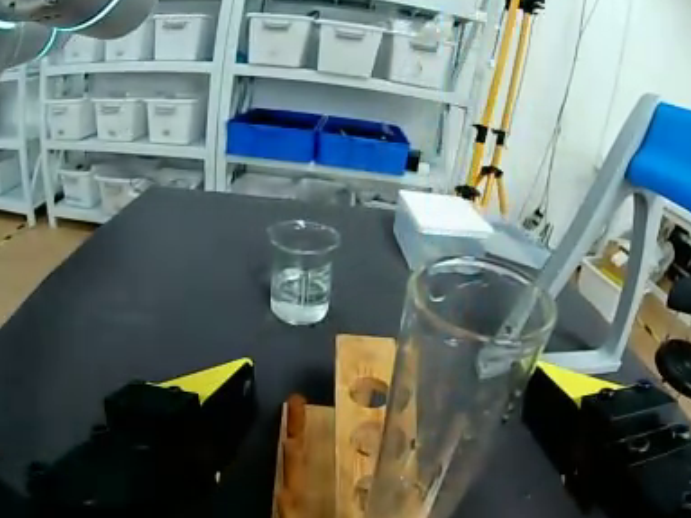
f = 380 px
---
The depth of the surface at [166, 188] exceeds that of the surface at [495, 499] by 42 centimetres.
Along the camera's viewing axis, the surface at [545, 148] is 221 centimetres out.
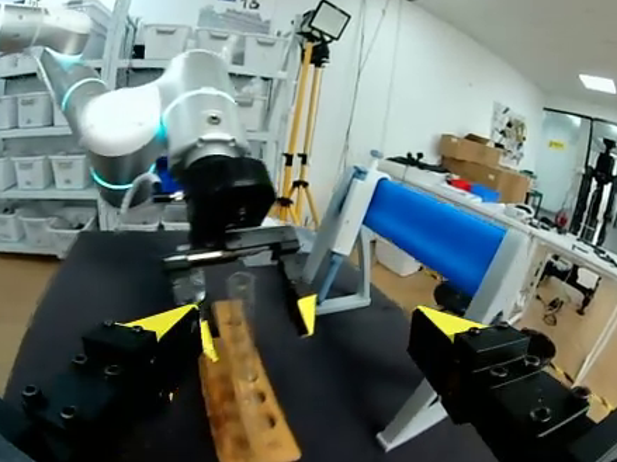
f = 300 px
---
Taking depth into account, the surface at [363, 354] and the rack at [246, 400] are 25 centimetres apart.
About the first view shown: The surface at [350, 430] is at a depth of 16 centimetres.
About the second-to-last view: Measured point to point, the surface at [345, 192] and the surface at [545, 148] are 137 centimetres apart.
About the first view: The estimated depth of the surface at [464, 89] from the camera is 185 centimetres.
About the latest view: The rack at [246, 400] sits 24 centimetres from the camera.
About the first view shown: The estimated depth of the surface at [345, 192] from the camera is 215 centimetres.
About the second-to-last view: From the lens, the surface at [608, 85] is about 199 centimetres away.
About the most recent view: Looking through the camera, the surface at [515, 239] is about 21 centimetres away.
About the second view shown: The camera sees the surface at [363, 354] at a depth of 44 centimetres.
